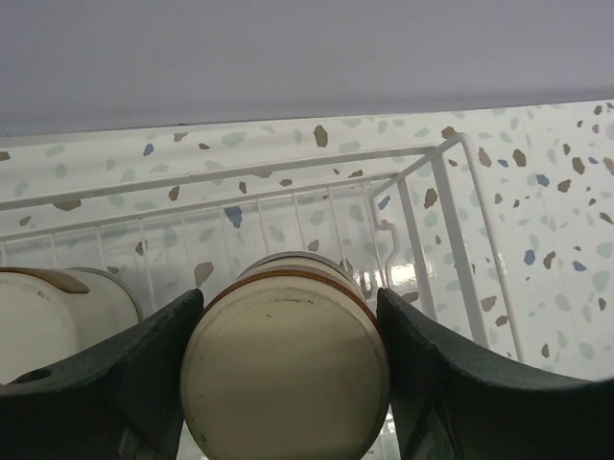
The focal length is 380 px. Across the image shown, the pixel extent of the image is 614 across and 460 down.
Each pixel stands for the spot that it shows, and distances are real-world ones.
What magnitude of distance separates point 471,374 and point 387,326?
5.4 centimetres

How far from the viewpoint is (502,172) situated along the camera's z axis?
0.36 m

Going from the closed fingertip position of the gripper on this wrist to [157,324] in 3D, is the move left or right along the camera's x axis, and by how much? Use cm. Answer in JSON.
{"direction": "left", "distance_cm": 3.6}

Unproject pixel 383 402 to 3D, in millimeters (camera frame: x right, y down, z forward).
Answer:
(21, 50, 109)

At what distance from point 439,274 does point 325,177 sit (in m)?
0.13

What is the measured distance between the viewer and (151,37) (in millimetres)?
214

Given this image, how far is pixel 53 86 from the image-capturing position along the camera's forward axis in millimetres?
244

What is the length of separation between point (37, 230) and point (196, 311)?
0.707 ft

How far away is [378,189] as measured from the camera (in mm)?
313

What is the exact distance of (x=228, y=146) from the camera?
31.0 centimetres

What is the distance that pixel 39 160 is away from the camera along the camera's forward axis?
0.912ft

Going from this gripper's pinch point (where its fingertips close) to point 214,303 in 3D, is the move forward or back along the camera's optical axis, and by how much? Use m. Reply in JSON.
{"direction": "back", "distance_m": 0.036}

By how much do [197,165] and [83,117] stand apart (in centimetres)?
9.2

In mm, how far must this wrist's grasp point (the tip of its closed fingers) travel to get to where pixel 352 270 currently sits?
172

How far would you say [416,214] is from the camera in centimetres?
33.7

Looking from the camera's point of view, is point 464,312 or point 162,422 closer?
point 162,422

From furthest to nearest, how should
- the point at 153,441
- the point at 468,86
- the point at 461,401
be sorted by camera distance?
the point at 468,86
the point at 153,441
the point at 461,401

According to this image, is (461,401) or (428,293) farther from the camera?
(428,293)

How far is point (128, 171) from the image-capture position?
0.29 metres

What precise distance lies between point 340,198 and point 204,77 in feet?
0.47

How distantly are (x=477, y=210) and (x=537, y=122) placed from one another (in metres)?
0.12

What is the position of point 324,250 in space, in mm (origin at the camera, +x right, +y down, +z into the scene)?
(10, 15, 313)

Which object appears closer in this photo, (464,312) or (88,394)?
(88,394)

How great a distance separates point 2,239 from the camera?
0.868 ft

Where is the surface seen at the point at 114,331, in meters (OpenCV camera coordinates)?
(-0.101, 0.050, 0.189)

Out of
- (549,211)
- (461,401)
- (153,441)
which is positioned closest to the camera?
(461,401)

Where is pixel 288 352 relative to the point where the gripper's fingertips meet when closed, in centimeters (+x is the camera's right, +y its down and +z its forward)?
(0.1, 1.0, -3.9)
